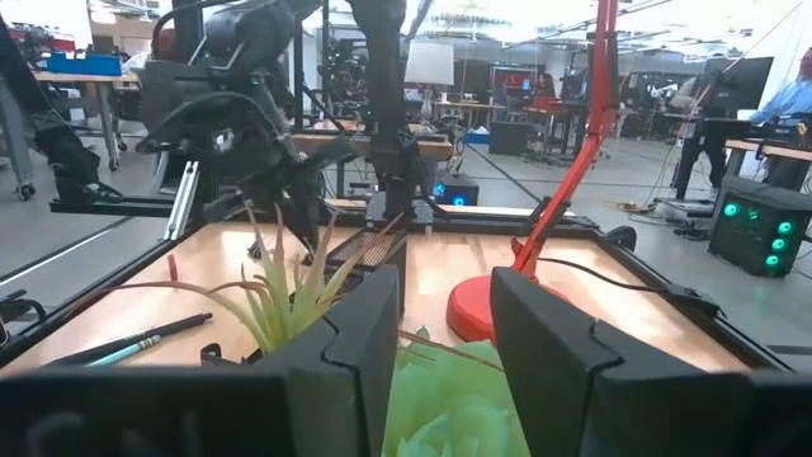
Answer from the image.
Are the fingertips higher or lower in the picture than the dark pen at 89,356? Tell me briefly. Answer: The fingertips are higher in the picture.
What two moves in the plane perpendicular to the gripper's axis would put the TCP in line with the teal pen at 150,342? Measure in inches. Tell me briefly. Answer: Shift 10.3 in left and 7.5 in down.
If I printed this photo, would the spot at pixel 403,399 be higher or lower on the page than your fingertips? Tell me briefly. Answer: In the photo, the spot at pixel 403,399 appears lower than the fingertips.
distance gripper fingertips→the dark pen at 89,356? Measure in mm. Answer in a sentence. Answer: The distance from the fingertips to the dark pen at 89,356 is 413 mm.
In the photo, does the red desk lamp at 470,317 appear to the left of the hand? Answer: no
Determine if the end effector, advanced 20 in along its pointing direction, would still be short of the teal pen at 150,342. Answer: no
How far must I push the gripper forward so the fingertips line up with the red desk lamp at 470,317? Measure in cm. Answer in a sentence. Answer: Looking down the gripper's axis, the fingertips are behind the red desk lamp at 470,317 by 28.2 cm.
